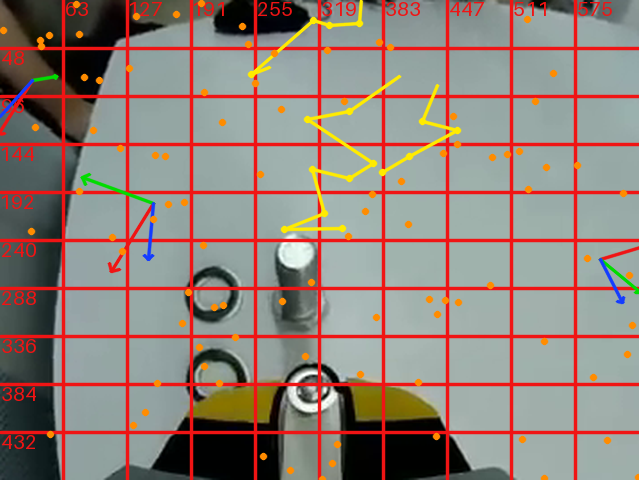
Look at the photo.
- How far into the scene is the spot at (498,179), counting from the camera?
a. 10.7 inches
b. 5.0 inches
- a. 10.7 inches
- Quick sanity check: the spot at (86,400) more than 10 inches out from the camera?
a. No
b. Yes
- a. No
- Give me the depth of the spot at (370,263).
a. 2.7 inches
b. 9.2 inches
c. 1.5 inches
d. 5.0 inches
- b. 9.2 inches
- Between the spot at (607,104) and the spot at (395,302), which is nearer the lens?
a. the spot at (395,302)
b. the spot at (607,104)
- a. the spot at (395,302)
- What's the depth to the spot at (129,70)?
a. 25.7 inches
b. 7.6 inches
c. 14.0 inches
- c. 14.0 inches
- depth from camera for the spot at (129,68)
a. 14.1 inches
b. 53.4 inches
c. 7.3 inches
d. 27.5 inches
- a. 14.1 inches
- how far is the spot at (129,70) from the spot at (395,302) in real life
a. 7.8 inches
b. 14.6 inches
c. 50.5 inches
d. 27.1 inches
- b. 14.6 inches
